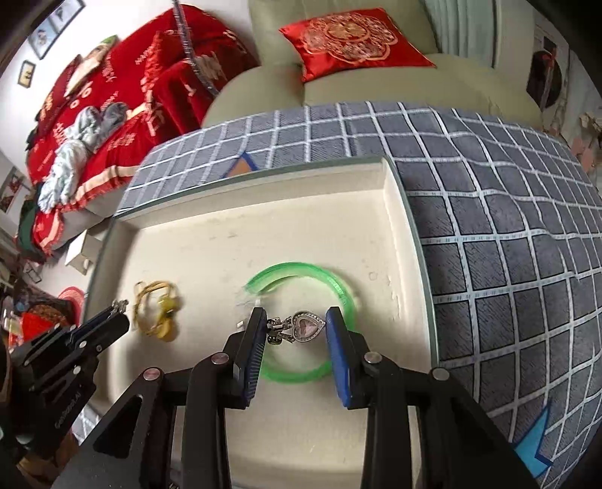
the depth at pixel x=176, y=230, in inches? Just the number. 8.2
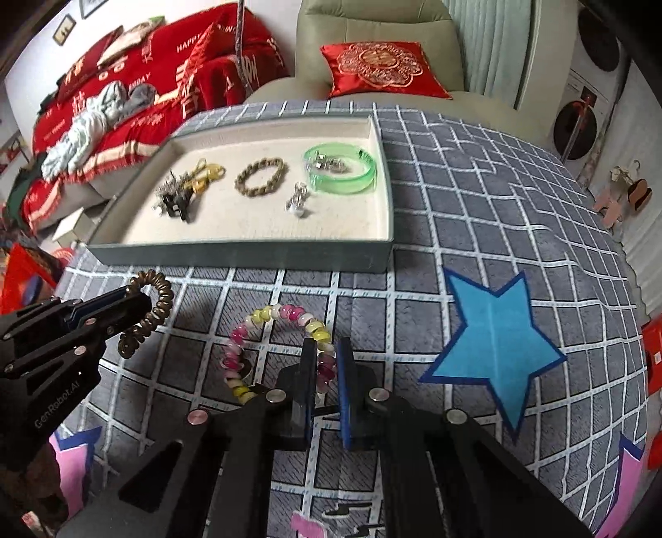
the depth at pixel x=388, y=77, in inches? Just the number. 24.3
